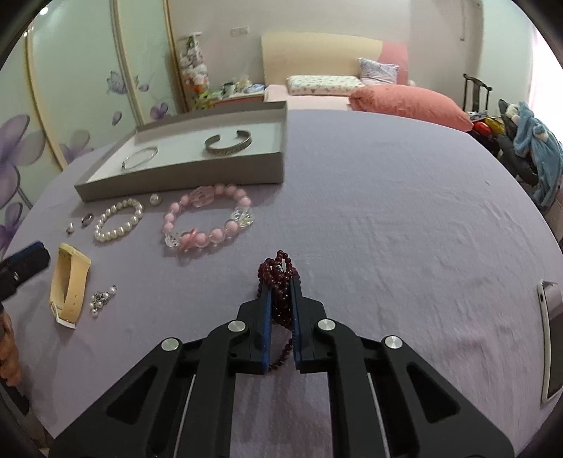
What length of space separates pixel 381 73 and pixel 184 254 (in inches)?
89.95

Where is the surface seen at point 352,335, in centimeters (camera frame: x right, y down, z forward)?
(2.6, 3.8, 6.9)

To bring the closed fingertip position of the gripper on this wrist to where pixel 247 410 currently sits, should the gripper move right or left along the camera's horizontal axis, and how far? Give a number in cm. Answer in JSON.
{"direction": "left", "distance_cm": 2.0}

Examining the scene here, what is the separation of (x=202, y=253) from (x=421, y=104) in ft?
4.154

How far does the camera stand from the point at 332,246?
0.162 metres

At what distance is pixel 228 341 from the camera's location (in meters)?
0.067

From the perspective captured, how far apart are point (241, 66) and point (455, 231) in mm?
2291

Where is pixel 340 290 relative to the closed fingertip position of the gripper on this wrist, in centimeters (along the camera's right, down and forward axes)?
(3.8, 0.4, 0.8)

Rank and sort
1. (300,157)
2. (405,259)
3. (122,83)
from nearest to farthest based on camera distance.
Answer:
(405,259) → (300,157) → (122,83)

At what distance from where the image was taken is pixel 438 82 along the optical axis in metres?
1.586

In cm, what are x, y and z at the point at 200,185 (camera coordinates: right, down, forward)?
(-8.7, -4.6, 22.0)

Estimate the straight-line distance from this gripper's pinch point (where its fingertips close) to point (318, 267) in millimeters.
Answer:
34

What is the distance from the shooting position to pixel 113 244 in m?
0.178

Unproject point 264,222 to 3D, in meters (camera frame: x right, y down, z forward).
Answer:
(-0.014, -0.006, 0.184)

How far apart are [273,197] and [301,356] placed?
0.527ft

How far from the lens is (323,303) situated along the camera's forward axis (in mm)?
132

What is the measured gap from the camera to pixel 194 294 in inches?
5.54

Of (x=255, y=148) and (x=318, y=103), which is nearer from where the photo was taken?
(x=255, y=148)

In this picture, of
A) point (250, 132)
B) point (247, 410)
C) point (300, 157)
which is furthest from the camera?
point (250, 132)

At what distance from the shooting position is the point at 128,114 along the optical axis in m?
1.102

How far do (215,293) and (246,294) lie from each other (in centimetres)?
2.2

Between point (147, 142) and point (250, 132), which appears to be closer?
point (250, 132)

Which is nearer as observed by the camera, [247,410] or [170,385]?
[170,385]

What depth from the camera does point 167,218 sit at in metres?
0.184

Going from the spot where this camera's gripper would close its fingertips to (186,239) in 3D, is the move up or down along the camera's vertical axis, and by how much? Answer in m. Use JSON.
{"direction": "up", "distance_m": 0.028}

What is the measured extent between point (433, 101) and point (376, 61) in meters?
1.173

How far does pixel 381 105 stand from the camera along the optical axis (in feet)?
2.904
